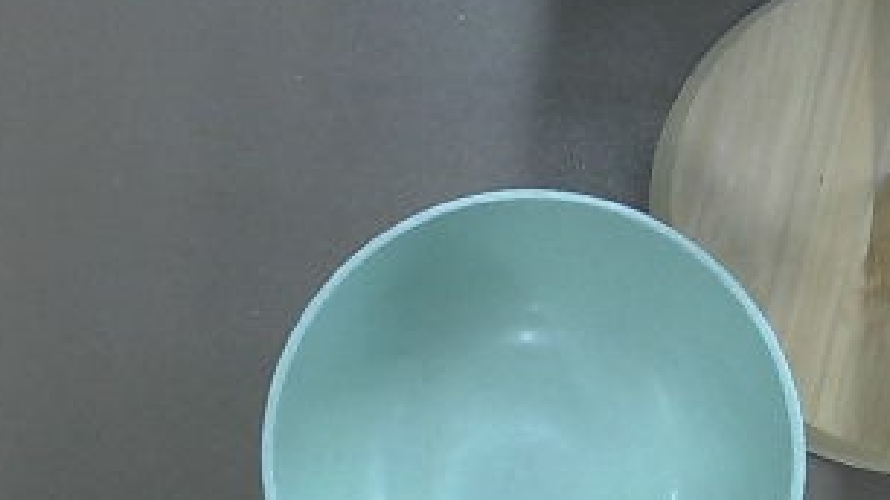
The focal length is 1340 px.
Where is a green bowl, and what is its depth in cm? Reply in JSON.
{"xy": [536, 422], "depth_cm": 37.9}
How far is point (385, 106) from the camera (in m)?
0.402
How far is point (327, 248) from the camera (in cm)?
39.7
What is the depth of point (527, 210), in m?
0.344
